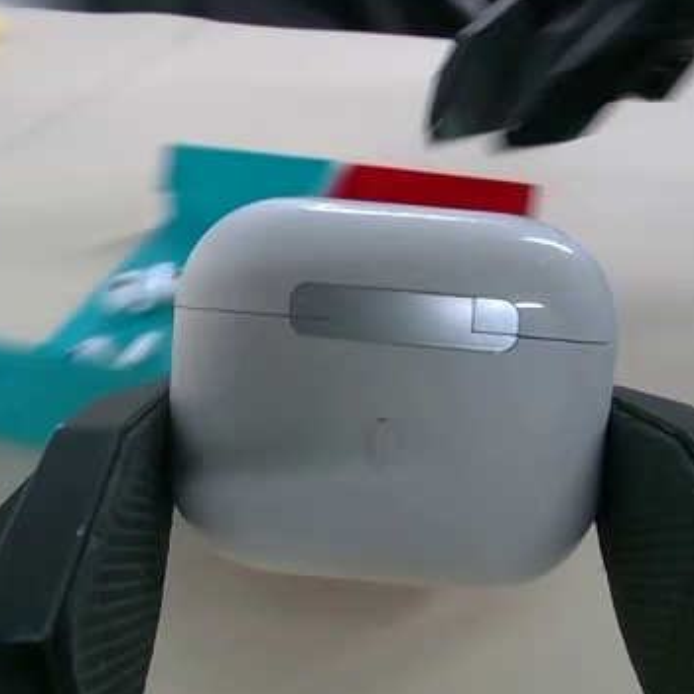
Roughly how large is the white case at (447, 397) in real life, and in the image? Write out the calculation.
Real span ≈ 5.2 cm
Opposite edges: (172, 375), (608, 411)
Apparent span = √((608 - 172)² + (411 - 375)²) = 437 px
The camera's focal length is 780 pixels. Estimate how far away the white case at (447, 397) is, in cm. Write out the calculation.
Distance = focal length × real span / apparent span = 780 × 5.2 / 437 = 9.3 cm
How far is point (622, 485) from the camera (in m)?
0.091
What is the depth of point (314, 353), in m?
0.091
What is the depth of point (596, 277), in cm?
9.1
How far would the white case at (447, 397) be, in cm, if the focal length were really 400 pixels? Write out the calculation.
Distance = focal length × real span / apparent span = 400 × 5.2 / 437 = 4.8 cm
